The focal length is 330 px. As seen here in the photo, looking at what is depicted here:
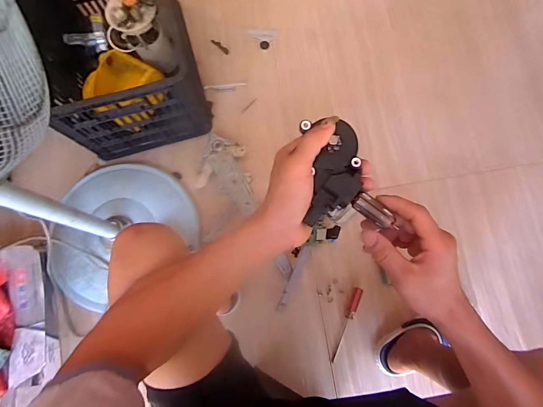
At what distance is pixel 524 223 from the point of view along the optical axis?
2.751ft

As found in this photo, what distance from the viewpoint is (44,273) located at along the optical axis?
0.841 m

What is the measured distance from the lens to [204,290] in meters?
0.345

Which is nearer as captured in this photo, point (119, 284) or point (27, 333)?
point (119, 284)

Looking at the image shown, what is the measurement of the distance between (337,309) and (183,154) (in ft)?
1.907

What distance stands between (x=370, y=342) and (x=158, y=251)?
616mm

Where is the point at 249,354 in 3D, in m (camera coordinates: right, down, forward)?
(-0.050, 0.356, 0.780)

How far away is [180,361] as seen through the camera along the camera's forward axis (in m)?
0.436

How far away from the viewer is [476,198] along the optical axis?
2.810 feet

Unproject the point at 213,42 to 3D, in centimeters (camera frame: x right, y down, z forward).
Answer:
(-17.0, -48.0, 99.1)

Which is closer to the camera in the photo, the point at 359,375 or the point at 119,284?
the point at 119,284

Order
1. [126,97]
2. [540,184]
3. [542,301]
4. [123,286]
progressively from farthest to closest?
[540,184]
[542,301]
[126,97]
[123,286]

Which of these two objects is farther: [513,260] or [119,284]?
[513,260]

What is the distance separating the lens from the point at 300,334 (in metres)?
0.815

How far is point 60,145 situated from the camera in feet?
2.978

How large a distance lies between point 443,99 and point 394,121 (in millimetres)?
169

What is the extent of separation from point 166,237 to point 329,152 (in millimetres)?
233

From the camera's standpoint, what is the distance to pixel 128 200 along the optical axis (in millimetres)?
881

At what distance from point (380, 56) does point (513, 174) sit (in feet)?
1.642

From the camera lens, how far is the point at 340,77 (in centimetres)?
92.2

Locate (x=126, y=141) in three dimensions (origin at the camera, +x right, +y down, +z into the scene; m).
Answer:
(-0.375, -0.162, 0.883)

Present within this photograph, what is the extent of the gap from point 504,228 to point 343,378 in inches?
22.59

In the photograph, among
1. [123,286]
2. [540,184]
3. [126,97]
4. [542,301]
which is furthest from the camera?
[540,184]
